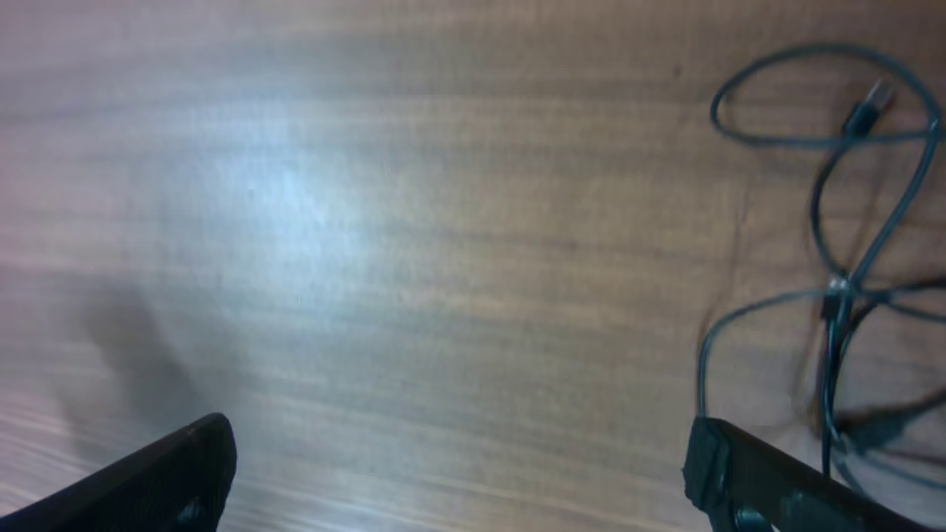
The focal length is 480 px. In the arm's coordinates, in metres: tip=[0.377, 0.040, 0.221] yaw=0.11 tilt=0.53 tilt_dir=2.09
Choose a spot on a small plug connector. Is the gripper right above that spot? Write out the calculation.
Small plug connector: at (865, 113)
Where the gripper would land: (548, 334)
Gap right in the image ≈ 0.185 m
Gap up in the image ≈ 0.135 m
Image right, in the arm's axes = (cos(yaw), sin(yaw)) = (cos(0.11), sin(0.11)) = (0.994, 0.110)
Image up, in the arm's axes = (-sin(yaw), cos(yaw)) = (-0.110, 0.994)
Move = gap right × image right + gap up × image up = 0.185 × (0.994, 0.110) + 0.135 × (-0.110, 0.994) = (0.169, 0.155) m
Target = tip + move = (0.377, 0.040) + (0.169, 0.155) = (0.546, 0.195) m
Distance to move = √(0.169² + 0.155²) = 0.229 m
Lined up (within 0.02 m)? 0.229 ≥ 0.02, so no
